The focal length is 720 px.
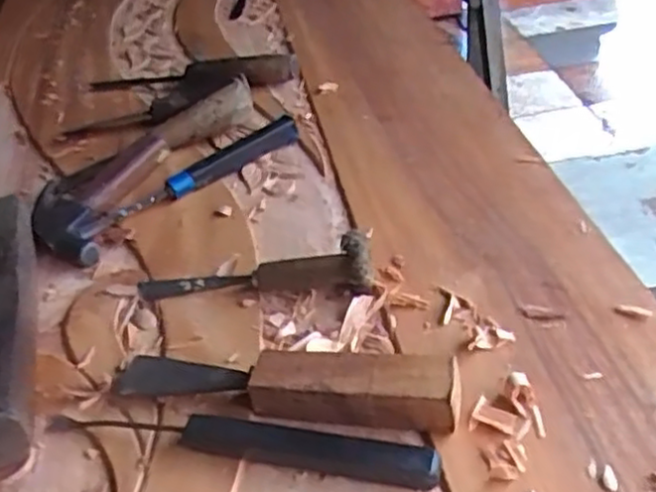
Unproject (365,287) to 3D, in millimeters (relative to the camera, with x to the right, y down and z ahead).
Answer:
(28, 30, 526)

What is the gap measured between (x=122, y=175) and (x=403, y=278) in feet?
0.900

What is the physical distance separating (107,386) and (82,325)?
75 mm

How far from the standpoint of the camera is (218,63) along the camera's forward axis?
81.1cm

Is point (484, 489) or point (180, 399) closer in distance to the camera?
point (484, 489)

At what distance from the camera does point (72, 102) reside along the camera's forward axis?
82.9cm

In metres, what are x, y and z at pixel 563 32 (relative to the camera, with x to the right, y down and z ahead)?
(0.881, -0.801, 2.678)

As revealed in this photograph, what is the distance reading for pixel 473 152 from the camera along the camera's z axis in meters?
0.669

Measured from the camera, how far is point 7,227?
593mm

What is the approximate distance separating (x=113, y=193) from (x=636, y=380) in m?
0.449

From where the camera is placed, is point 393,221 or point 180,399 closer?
point 180,399

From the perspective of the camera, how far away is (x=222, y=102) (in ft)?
2.351

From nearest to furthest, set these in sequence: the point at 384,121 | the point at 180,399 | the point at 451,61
1. the point at 180,399
2. the point at 384,121
3. the point at 451,61

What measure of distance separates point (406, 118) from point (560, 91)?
1.890m

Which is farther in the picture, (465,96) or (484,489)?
(465,96)

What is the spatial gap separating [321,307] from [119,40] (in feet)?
1.952

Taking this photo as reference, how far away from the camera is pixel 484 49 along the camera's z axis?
137.4 centimetres

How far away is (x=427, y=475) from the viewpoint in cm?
40.0

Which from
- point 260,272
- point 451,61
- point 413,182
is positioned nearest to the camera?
point 260,272

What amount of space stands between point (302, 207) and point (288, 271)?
0.357 feet

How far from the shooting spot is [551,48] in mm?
2700

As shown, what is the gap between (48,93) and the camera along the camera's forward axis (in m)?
0.855

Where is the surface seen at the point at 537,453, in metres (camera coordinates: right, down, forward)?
(0.122, 0.121, 0.415)
